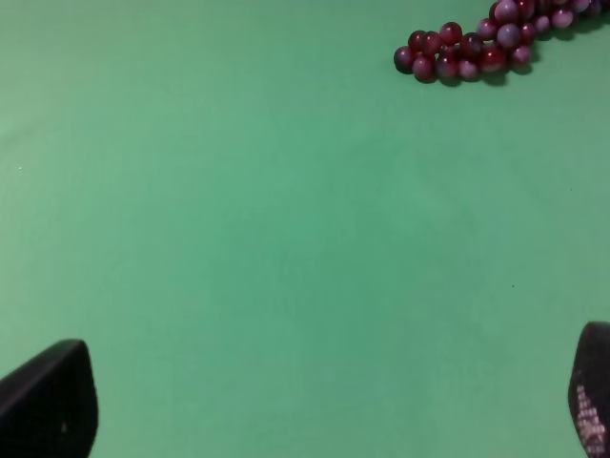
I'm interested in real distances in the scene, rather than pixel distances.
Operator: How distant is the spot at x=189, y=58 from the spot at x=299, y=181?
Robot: approx. 15.8 centimeters
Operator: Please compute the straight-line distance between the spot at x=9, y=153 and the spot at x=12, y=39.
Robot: approx. 12.6 centimeters
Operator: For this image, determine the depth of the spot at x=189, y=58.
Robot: approx. 49.2 centimeters
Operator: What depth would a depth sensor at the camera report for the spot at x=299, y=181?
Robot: approx. 42.9 centimeters
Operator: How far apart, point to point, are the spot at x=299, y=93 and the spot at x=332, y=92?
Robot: approx. 2.7 centimeters
